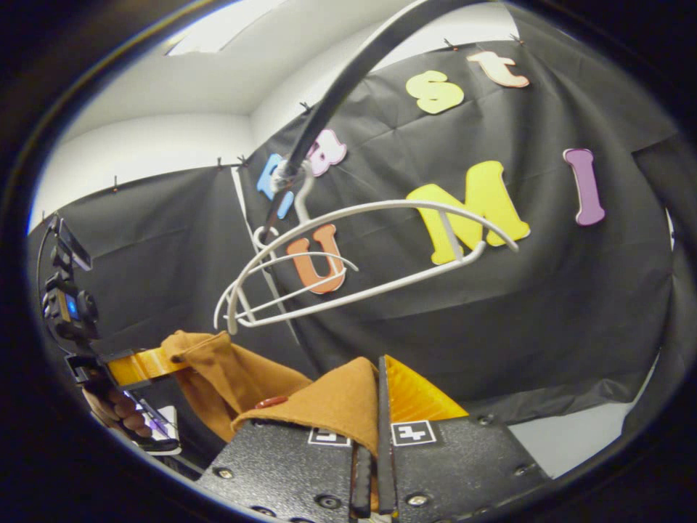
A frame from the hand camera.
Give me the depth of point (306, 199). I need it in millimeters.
Maybe 1009 millimeters.
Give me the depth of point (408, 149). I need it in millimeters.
Maybe 728 millimeters.
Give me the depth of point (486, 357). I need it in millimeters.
Maybe 686 millimeters.
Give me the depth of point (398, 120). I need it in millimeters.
Maybe 721 millimeters.
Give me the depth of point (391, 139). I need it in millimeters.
Maybe 752 millimeters.
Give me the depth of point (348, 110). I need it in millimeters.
Maybe 811 millimeters.
